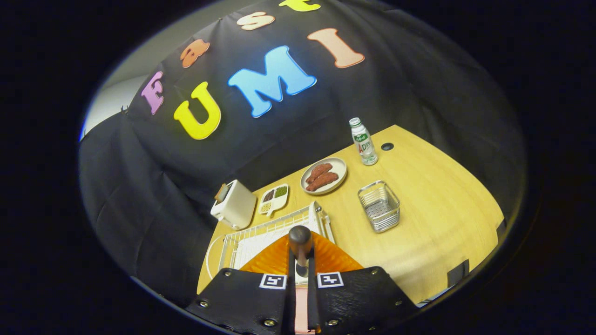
What's the range from the camera to the orange plate at (331, 258)? Use millimeters. Return JSON.
=> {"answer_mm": 94}
Please report the distance between the lens and the small divided dish at (274, 199). Use millimeters. Return JSON.
=> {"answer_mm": 645}
The small bottle at (363, 142): less than 300 millimetres from camera? Return JSON.
=> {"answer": false}
Range to the white toaster at (234, 204)? Use millimeters. Return JSON.
=> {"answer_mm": 571}
Please give distance of the white toaster at (234, 204) from the small divided dish at (274, 199). Use millimeters. Return JSON.
=> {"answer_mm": 173}
Let me know the depth of the surface at (256, 260). Use millimeters. Return JSON.
=> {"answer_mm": 90}
How far into the scene is the surface at (301, 99), counting from the camera? Use millimeters. Return JSON.
=> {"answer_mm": 599}
What depth would a depth sensor at the camera report for the surface at (200, 124)? Use millimeters. Return JSON.
=> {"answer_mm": 617}
